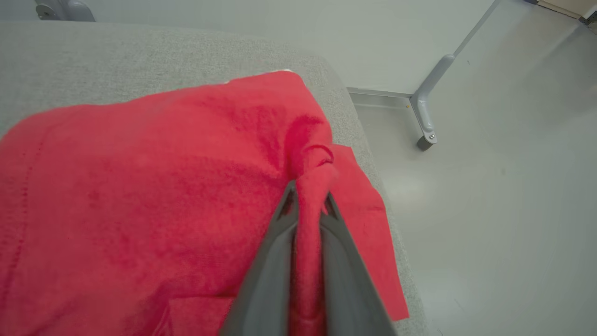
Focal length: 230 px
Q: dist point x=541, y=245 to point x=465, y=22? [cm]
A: 71.3 centimetres
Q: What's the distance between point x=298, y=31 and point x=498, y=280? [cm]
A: 84.7 centimetres
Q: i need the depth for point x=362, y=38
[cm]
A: 63.2 centimetres
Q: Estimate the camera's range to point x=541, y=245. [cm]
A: 68.3 centimetres
